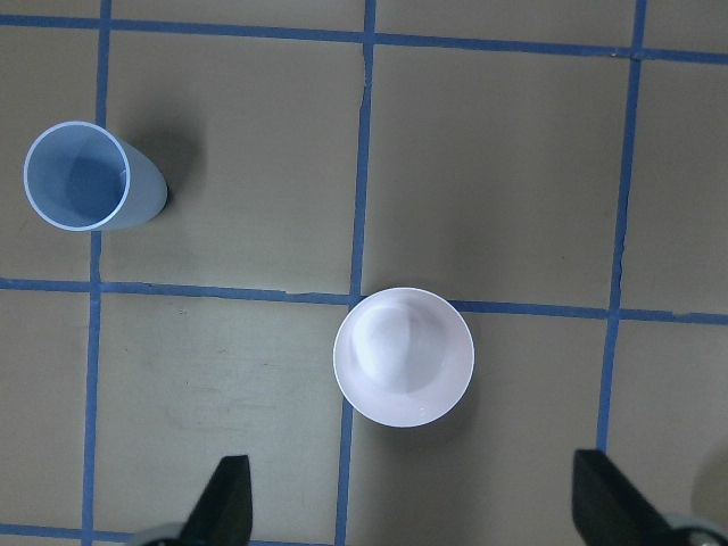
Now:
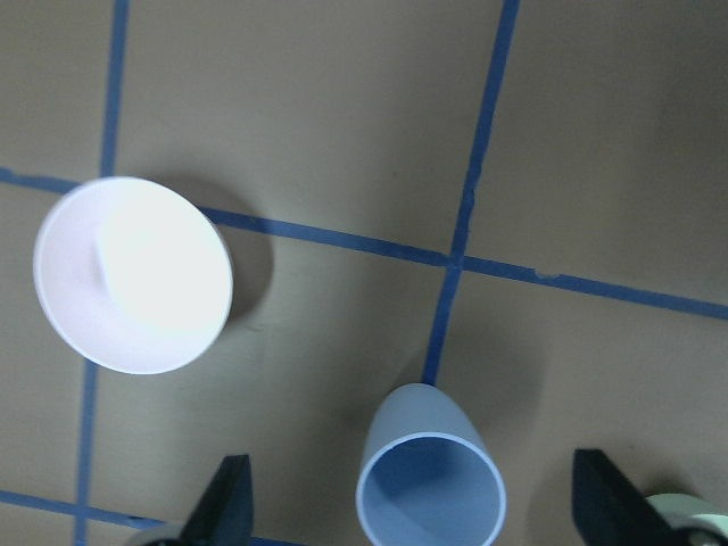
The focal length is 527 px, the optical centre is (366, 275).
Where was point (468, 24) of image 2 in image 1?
[600, 150]
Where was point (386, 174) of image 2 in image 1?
[556, 258]
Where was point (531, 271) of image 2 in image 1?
[670, 313]
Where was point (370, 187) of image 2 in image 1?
[545, 268]
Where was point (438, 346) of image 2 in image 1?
[610, 378]
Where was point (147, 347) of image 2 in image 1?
[403, 407]
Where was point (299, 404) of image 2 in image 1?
[511, 437]
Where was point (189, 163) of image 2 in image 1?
[413, 268]
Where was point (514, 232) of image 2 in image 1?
[653, 287]
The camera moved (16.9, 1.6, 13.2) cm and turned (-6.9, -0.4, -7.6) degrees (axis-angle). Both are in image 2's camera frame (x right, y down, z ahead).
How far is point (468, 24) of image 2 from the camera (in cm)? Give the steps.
Match in image 1: (600, 150)
Lens distortion: small
Corrected for the turn = (600, 150) rotated by (6.9, 0.4, 7.6) degrees = (632, 114)
Shift in x = 632 - 468 = 164 px
Pixels from centre = 632 - 366 = 266 px
Depth = (focal length × move right - pixels from centre × move ahead) / shift = (527 × 16.9 - 266 × 13.2) / 164 = (8906.3 - 3511.2) / 164 = 5395.1 / 164 = 32.9 cm
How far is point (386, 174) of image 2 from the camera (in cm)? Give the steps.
Match in image 1: (556, 258)
Lens distortion: small
Corrected for the turn = (556, 258) rotated by (6.9, 0.4, 7.6) degrees = (567, 220)
Shift in x = 567 - 386 = 181 px
Pixels from centre = 567 - 366 = 201 px
Depth = (focal length × move right - pixels from centre × move ahead) / shift = (527 × 16.9 - 201 × 13.2) / 181 = (8906.3 - 2653.2) / 181 = 6253.1 / 181 = 34.5 cm
